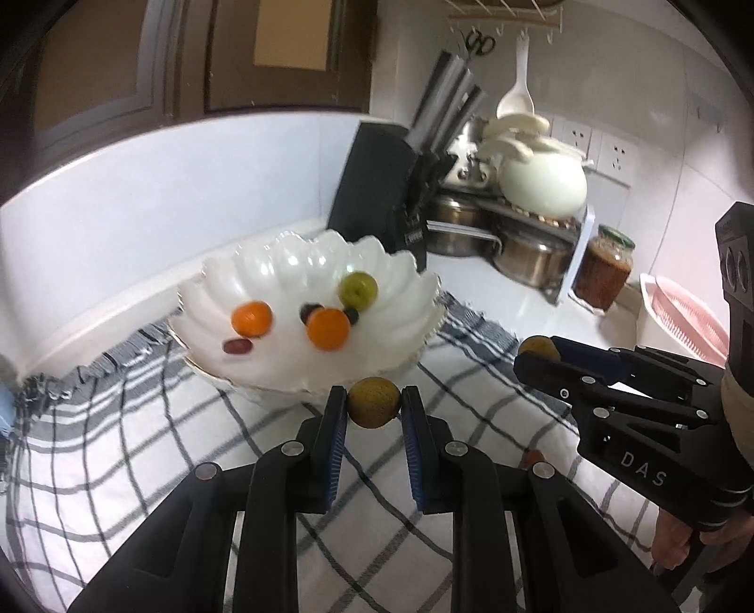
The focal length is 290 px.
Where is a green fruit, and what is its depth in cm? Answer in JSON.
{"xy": [358, 289], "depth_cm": 33.4}
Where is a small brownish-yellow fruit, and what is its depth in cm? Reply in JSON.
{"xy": [373, 403], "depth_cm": 11.3}
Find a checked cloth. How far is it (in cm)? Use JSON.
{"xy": [141, 453], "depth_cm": 18.1}
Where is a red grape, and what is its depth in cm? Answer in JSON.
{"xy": [236, 347], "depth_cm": 27.7}
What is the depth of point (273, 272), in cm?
37.5
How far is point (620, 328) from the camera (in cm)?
39.1
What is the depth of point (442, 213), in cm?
47.8
